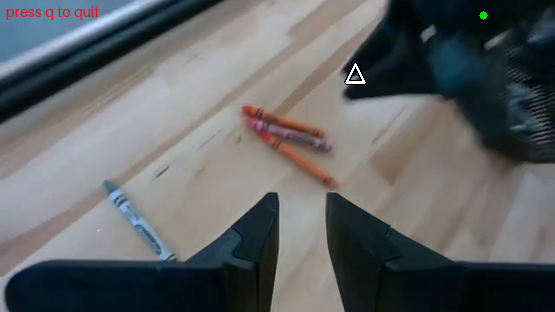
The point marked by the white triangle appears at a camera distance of 27.0 cm.
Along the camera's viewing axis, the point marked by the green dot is 17.4 cm out.
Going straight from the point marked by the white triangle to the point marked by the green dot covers 11.1 cm.
